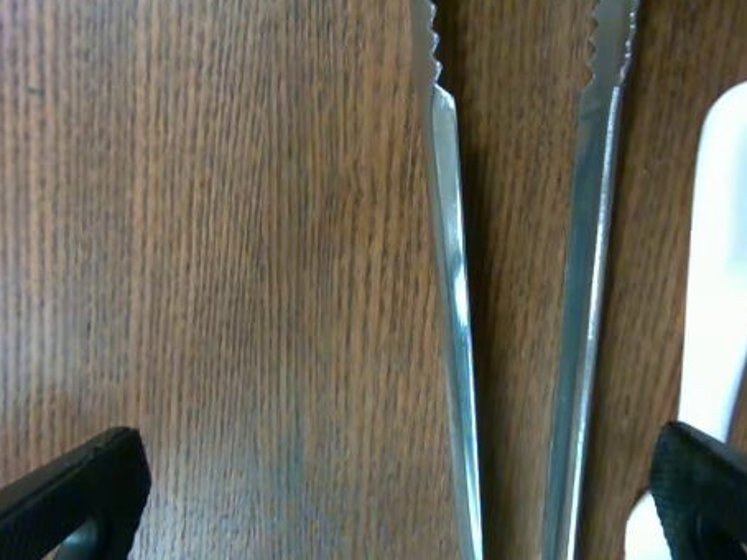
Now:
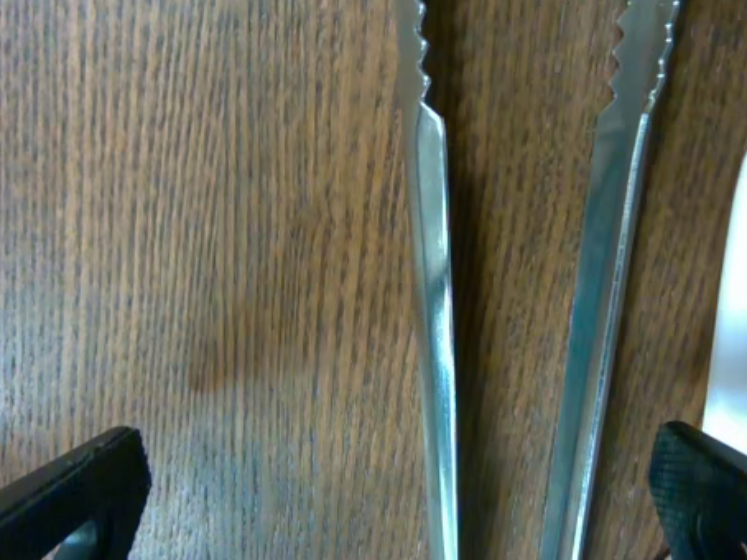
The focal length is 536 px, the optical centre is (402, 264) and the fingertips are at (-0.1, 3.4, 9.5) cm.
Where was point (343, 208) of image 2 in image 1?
[368, 179]
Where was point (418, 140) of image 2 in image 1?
[432, 117]
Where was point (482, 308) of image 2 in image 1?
[490, 263]
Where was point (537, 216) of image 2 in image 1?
[533, 180]
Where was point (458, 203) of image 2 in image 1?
[467, 170]
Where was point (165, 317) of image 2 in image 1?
[219, 280]
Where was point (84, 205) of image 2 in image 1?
[149, 185]
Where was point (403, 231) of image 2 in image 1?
[421, 197]
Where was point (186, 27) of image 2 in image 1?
[235, 31]
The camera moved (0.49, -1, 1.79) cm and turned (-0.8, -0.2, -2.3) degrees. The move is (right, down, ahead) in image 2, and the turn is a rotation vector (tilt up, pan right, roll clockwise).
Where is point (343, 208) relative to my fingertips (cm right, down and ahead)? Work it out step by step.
Same point in image 1: (368, 179)
Lens distortion: small
With the camera's turn undone = (368, 179) rotated by (0.8, 0.2, 2.3) degrees = (373, 170)
Parallax in y = 170 - 208 = -38 px
Pixels from centre = 170 - 264 = -94 px
Depth = (focal length · move down - pixels from centre · move ahead) / parallax = (536 · (-1) - (-94) · 1.79) / (-38) = (-536 - (-168.26)) / (-38) = -367.74 / (-38) = 9.7 cm
Right of the camera = (x - centre x) · depth / focal length = (343 - 402) · 9.7 / 536 = -1.1 cm
Down from the camera = (y - centre y) · depth / focal length = (208 - 264) · 9.7 / 536 = -1.0 cm
Offset = (right, down, depth) - fingertips = (-1.1, -1.0, 9.7) - (-0.1, 3.4, 9.5) = (-1.0, -4.4, 0.2) cm
Between the fingers? no
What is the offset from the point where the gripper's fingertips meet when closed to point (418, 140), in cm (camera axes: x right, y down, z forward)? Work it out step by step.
Same point in image 1: (432, 117)
Lens distortion: small
With the camera's turn undone = (432, 117) rotated by (0.8, 0.2, 2.3) degrees = (440, 110)
Parallax in y = 110 - 140 = -30 px
Pixels from centre = 110 - 264 = -154 px
Depth = (focal length · move down - pixels from centre · move ahead) / parallax = (536 · (-1) - (-154) · 1.79) / (-30) = (-536 - (-275.66)) / (-30) = -260.34 / (-30) = 8.7 cm
Right of the camera = (x - centre x) · depth / focal length = (418 - 402) · 8.7 / 536 = 0.3 cm
Down from the camera = (y - centre y) · depth / focal length = (140 - 264) · 8.7 / 536 = -2.0 cm
Offset = (right, down, depth) - fingertips = (0.3, -2.0, 8.7) - (-0.1, 3.4, 9.5) = (0.4, -5.4, -0.8) cm
Between the fingers? no
